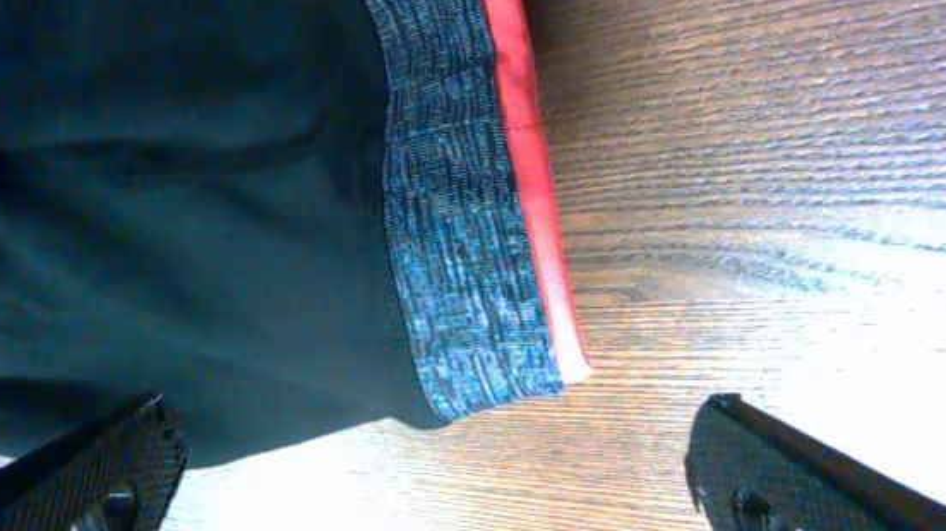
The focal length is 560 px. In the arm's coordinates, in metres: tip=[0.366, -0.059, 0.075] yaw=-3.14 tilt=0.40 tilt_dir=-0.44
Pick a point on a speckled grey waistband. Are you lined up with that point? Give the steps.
Speckled grey waistband: pixel (456, 228)
Spot straight below the gripper: (501, 319)
Gap right in the picture ≈ -0.013 m
Gap up in the picture ≈ 0.022 m
Picture right, in the arm's axes = (cos(yaw), sin(yaw)) = (cos(-3.14), sin(-3.14)) = (-1.000, -0.002)
Picture up, in the arm's axes = (-sin(yaw), cos(yaw)) = (0.002, -1.000)
Move = gap right × picture right + gap up × picture up = -0.013 × (-1.000, -0.002) + 0.022 × (0.002, -1.000) = (0.013, -0.022) m
Goal = tip + move = (0.366, -0.059) + (0.013, -0.022) = (0.379, -0.081) m
Distance to move = √(0.013² + (-0.022)²) = 0.026 m
Lined up (within 0.02 m)? 0.026 ≥ 0.02, so no
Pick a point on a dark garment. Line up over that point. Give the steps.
Dark garment: pixel (143, 185)
Spot straight below the gripper: (501, 319)
Gap right in the picture ≈ -0.123 m
Gap up in the picture ≈ 0.023 m
Picture right, in the arm's axes = (cos(yaw), sin(yaw)) = (cos(-3.14), sin(-3.14)) = (-1.000, -0.002)
Picture up, in the arm's axes = (-sin(yaw), cos(yaw)) = (0.002, -1.000)
Move = gap right × picture right + gap up × picture up = -0.123 × (-1.000, -0.002) + 0.023 × (0.002, -1.000) = (0.123, -0.023) m
Goal = tip + move = (0.366, -0.059) + (0.123, -0.023) = (0.489, -0.082) m
Distance to move = √(0.123² + (-0.023)²) = 0.125 m
Lined up already (within 0.02 m)? 0.125 ≥ 0.02, so no
